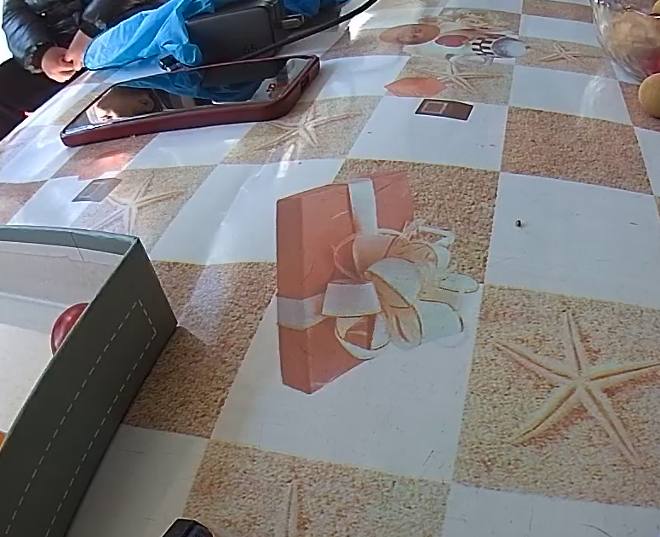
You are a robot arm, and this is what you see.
i need the depth for the spot at (225, 125)
A rough figure will do. 27 centimeters
For this image, determine the depth of the spot at (462, 51). A rough figure will do. 31 centimeters
depth check: the spot at (459, 22) beyond the spot at (560, 368)? Yes
Between the spot at (88, 182) and the spot at (60, 152), what's closest to the camera? The spot at (88, 182)
What's the distance to the spot at (404, 388) from the camera position? A rough figure will do. 13 centimeters
Please determine how far apart the spot at (60, 152) and the spot at (560, 368) are. A rough figure will do. 31 centimeters
Now find how far the spot at (225, 125) is from the spot at (88, 182). A rough figure will do. 8 centimeters
